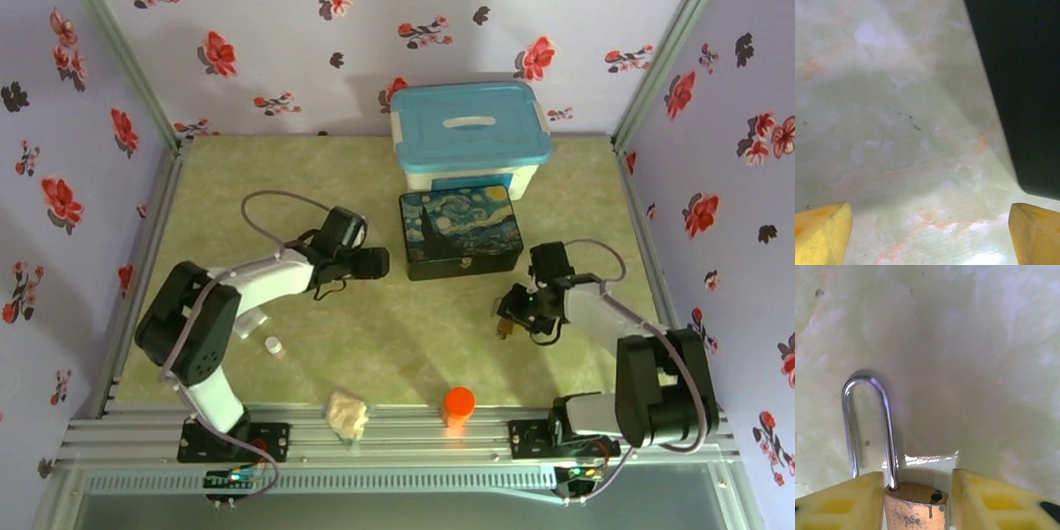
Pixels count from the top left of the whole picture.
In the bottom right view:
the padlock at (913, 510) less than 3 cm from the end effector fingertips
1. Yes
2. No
1.
